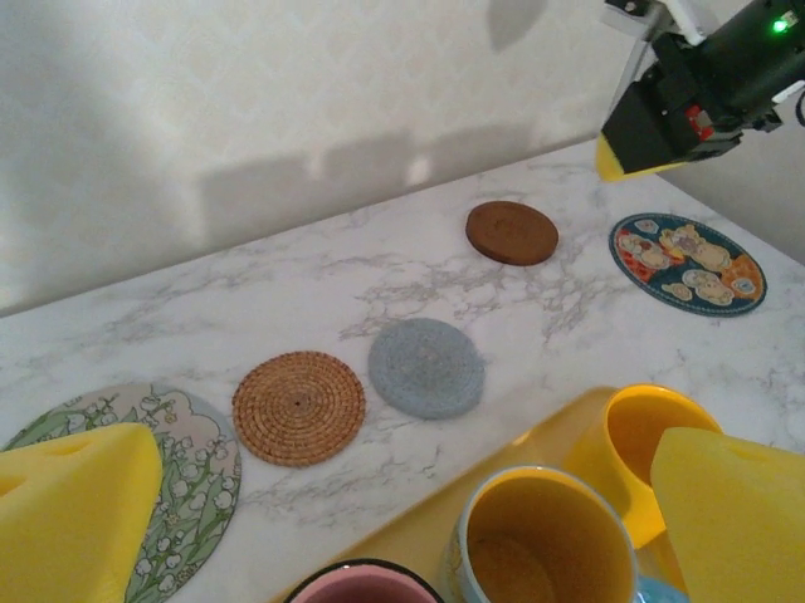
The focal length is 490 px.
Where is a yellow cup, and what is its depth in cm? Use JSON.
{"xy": [535, 537], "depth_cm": 31.7}
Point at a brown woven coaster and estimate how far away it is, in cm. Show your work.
Location: (299, 405)
Opposite edges: (233, 408), (364, 408)
Size in pixels = 364 - 233 = 131 px
Physical size: about 10.6 cm
Depth = focal length * physical size / size in pixels = 490 * 10.6 / 131 = 39.6 cm
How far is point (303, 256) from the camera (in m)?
0.54
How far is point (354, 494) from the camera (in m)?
0.36
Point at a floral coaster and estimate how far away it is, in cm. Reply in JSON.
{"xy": [194, 509], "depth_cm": 34.3}
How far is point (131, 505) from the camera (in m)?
0.09
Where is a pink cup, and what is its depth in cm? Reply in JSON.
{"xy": [356, 581], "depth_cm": 22.8}
